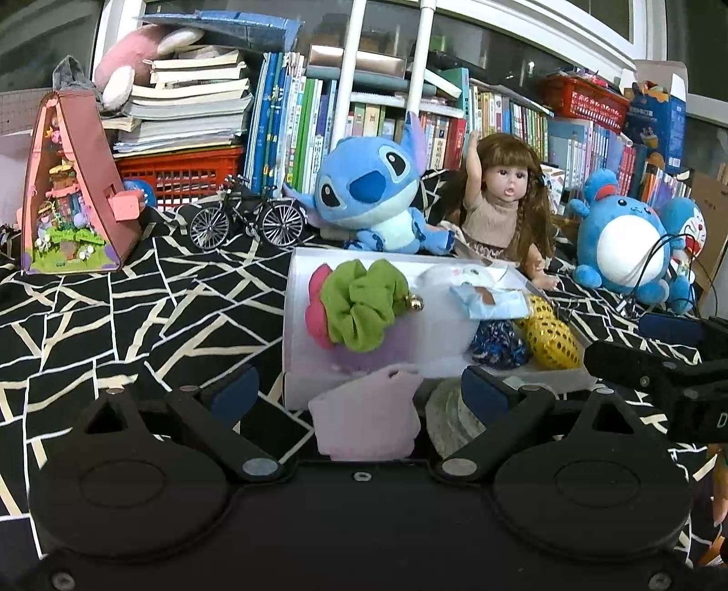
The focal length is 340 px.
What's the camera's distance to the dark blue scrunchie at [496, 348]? It's about 27.9 centimeters away.
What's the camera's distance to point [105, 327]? It's about 25.6 centimeters away.
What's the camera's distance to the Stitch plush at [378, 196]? It's about 41.7 centimeters away.
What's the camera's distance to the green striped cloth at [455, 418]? It's about 20.8 centimeters away.
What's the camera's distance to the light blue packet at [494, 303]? It's about 27.8 centimeters away.
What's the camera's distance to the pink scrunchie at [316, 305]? It's about 24.2 centimeters away.
